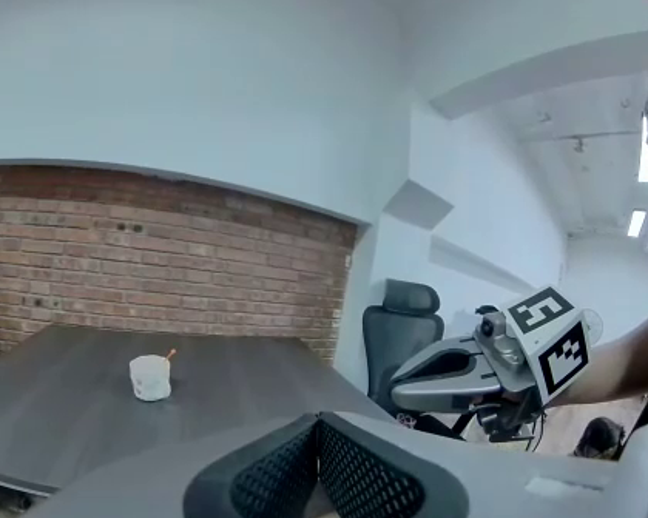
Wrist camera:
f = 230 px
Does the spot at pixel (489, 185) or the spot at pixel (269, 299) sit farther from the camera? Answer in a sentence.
Of the spot at pixel (489, 185) and the spot at pixel (269, 299), the one sitting further away is the spot at pixel (489, 185).
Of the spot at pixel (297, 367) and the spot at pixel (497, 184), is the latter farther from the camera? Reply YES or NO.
YES
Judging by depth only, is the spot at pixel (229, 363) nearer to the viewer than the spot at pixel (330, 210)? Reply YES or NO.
YES
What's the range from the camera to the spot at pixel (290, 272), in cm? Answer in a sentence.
In camera coordinates, the spot at pixel (290, 272) has a depth of 111.8 cm.
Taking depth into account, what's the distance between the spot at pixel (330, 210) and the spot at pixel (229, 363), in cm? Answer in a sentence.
distance from the spot at pixel (330, 210) to the spot at pixel (229, 363) is roughly 76.6 cm
